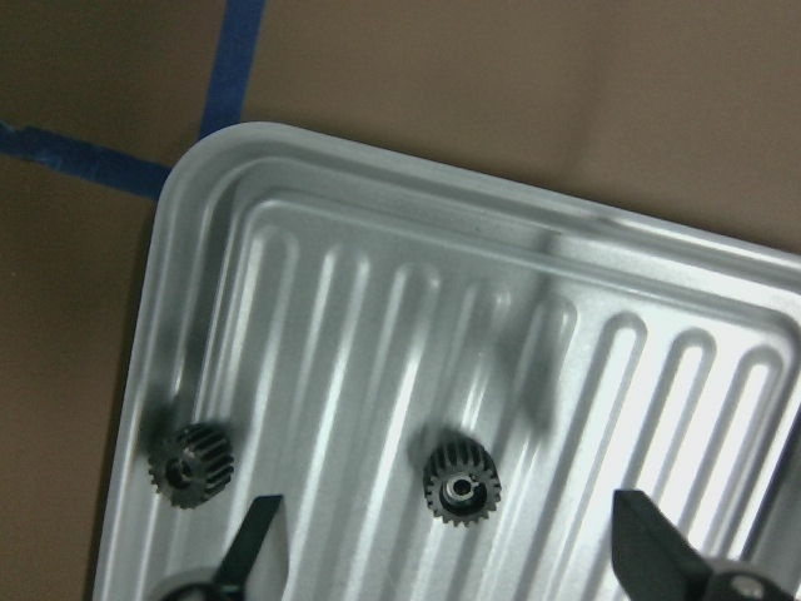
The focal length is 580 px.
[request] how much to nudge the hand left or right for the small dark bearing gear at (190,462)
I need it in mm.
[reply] 71 millimeters left.
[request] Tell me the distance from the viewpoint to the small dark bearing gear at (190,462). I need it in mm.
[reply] 162 millimeters.
